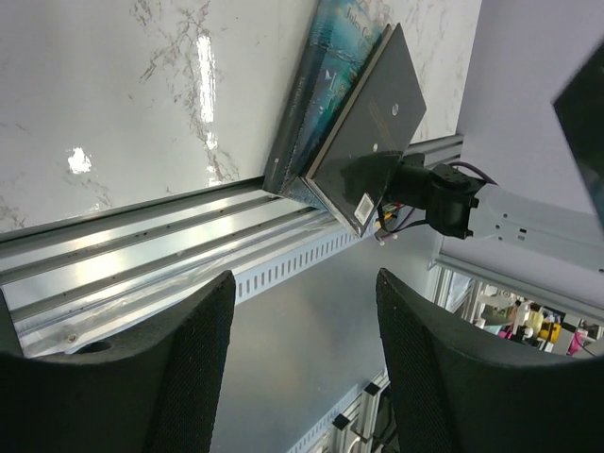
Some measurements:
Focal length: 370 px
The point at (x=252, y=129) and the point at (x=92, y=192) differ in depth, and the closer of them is the point at (x=92, y=192).
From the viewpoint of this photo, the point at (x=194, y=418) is 94 millimetres away.
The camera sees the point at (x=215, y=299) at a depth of 115 millimetres.
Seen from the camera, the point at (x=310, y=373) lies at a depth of 589 millimetres.
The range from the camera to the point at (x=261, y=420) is 521 millimetres.
